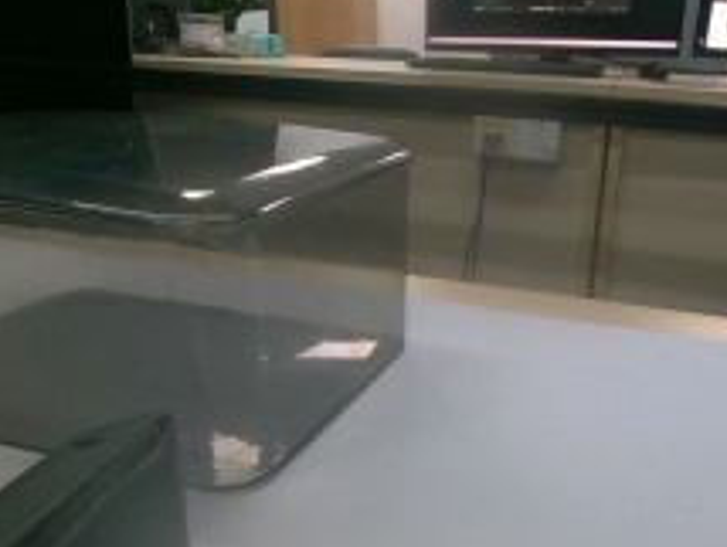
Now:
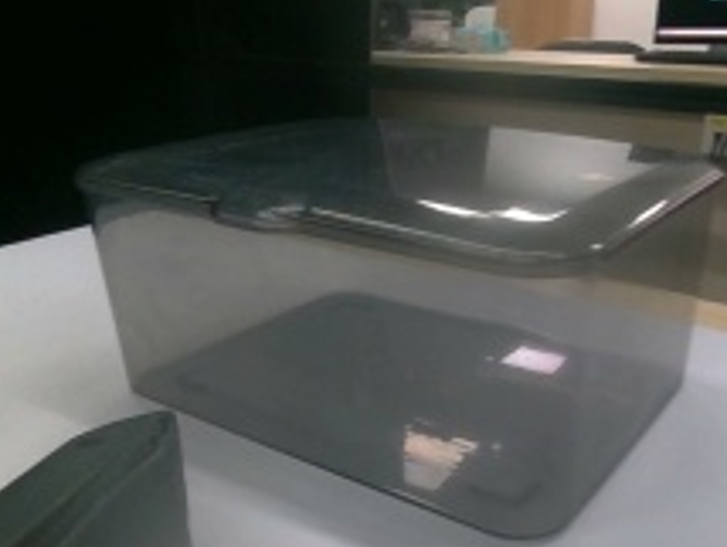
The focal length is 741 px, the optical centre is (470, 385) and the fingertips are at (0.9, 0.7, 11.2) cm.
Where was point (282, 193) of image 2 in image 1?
out of view
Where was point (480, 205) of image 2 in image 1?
[158, 179]
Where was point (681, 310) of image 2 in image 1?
[390, 278]
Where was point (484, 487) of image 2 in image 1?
[192, 448]
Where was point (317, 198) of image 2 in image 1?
out of view
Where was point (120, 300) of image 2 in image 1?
out of view
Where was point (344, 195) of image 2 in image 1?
[18, 175]
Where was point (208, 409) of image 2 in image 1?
out of view
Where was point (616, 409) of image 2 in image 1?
[322, 369]
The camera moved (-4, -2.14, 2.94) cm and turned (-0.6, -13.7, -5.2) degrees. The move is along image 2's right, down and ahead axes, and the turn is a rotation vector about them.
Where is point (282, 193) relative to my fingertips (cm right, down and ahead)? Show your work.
In image 1: out of view, so can't triangulate
Depth by eye ~ 25.0 cm
Right of the camera = (x - centre x) * depth / focal length = (282 - 470) * 25.0 / 741 = -6.3 cm
Down from the camera = (y - centre y) * depth / focal length = (193 - 385) * 25.0 / 741 = -6.5 cm
Offset = (right, down, depth) - fingertips = (-6.3, -6.5, 25.0) - (0.9, 0.7, 11.2) = (-7.2, -7.2, 13.8) cm
Would the fingertips close on that exact spot? no
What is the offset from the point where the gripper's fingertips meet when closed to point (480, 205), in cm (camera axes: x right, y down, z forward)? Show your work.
In image 1: (158, 179)
Lens distortion: small
Corrected for the turn = (158, 179) rotated by (0.6, 13.7, 5.2) degrees = (369, 166)
Shift in x = 369 - 480 = -111 px
Pixels from centre = 369 - 470 = -101 px
Depth = (focal length * move right - pixels from centre * move ahead) / shift = (741 * (-4) - (-101) * 2.94) / (-111) = (-2964 - (-296.94)) / (-111) = -2667.06 / (-111) = 24.0 cm
Right of the camera = (x - centre x) * depth / focal length = (480 - 470) * 24.0 / 741 = 0.3 cm
Down from the camera = (y - centre y) * depth / focal length = (205 - 385) * 24.0 / 741 = -5.8 cm
Offset = (right, down, depth) - fingertips = (0.3, -5.8, 24.0) - (0.9, 0.7, 11.2) = (-0.6, -6.5, 12.8) cm
Would the fingertips close on that exact spot? no
